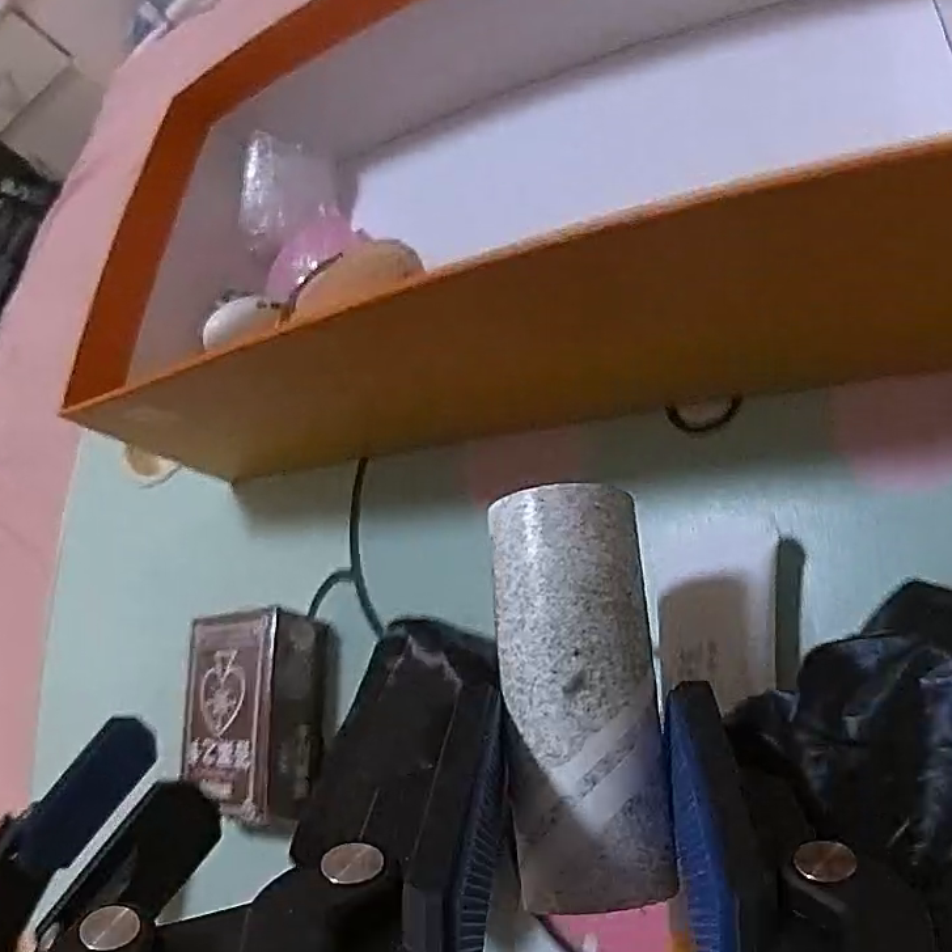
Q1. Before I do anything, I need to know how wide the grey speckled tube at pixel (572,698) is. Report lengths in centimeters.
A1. Maybe 2.2cm.

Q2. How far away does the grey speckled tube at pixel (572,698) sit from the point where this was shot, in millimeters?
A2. The grey speckled tube at pixel (572,698) sits about 110mm away.

